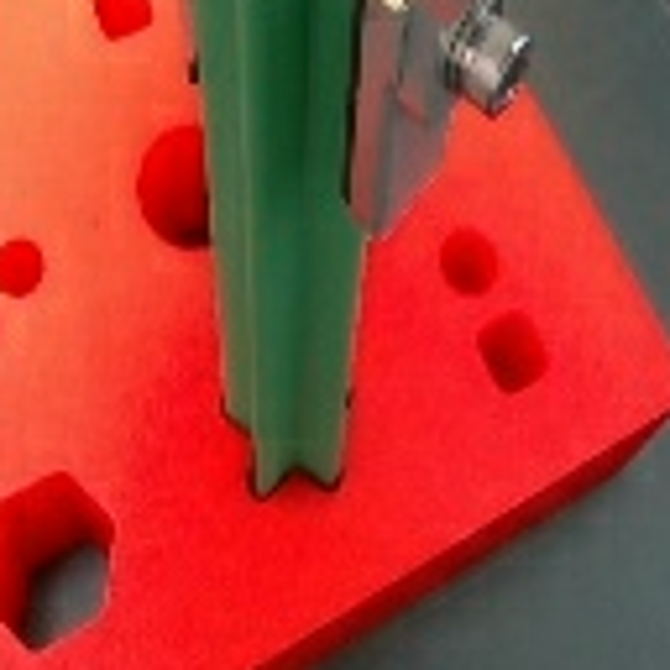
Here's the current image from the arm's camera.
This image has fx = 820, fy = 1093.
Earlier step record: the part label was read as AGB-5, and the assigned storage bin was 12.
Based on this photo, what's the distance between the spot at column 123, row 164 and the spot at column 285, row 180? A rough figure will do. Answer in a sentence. A string stretched from the spot at column 123, row 164 to the spot at column 285, row 180 would measure 127 mm.
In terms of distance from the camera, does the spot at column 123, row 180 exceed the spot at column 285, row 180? Yes
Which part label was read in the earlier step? The part label was read as AGB-5.
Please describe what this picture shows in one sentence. A green, grooved bar stands in a matching cut-out of a red board with several differently shaped holes, with a clear plastic piece and a metal screw beside it, above a grey surface.
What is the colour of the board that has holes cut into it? The board is red.
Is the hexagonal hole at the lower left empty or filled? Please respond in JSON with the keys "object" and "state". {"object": "hexagonal hole", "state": "empty"}
